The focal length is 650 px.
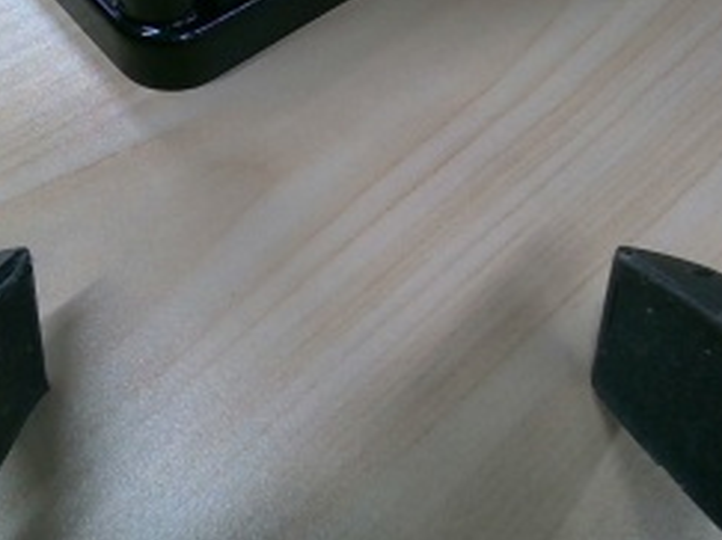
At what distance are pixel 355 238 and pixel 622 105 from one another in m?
0.062

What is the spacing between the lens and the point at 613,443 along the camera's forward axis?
0.105 metres

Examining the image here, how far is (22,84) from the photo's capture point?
11.5cm

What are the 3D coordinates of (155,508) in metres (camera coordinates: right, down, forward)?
(-0.029, 0.034, 0.090)

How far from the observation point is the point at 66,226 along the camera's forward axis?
10.5cm

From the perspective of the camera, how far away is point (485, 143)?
12.5 centimetres

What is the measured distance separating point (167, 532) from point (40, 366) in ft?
0.100

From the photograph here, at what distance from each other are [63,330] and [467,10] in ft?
0.342

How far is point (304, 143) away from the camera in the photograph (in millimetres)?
119

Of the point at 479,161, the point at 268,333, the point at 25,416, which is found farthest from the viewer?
the point at 479,161

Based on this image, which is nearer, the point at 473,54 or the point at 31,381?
the point at 31,381

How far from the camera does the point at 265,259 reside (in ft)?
0.355

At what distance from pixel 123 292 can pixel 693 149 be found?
0.356 feet

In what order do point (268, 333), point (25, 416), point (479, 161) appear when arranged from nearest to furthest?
point (25, 416)
point (268, 333)
point (479, 161)

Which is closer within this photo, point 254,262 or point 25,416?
point 25,416

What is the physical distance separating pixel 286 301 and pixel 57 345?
0.122 ft

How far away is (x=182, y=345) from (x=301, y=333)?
0.019 metres

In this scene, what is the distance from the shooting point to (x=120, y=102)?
4.61 inches

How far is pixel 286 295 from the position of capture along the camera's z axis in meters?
0.106

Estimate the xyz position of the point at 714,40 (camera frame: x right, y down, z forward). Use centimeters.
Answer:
(7.3, -4.8, 14.5)

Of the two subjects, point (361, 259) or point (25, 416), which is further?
point (361, 259)

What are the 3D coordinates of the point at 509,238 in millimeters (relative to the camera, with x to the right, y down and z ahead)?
(25, -6, 117)

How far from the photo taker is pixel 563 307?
11.3 cm
